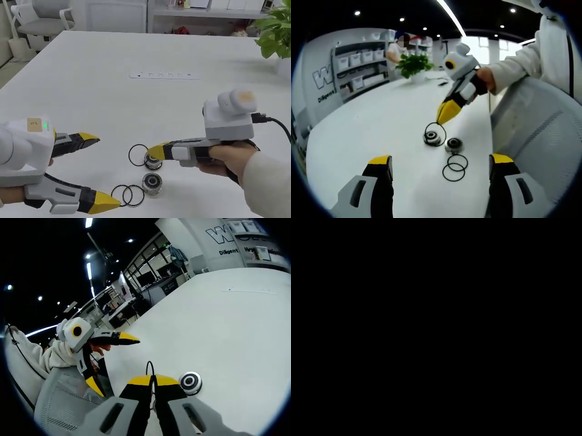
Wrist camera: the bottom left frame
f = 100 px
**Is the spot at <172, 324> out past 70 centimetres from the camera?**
No

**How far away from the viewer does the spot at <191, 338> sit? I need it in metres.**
0.243 metres

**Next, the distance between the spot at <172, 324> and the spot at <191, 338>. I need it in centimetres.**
12.4 centimetres

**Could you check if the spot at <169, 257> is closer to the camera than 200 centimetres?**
No

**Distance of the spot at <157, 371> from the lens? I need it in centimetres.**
21.6 centimetres

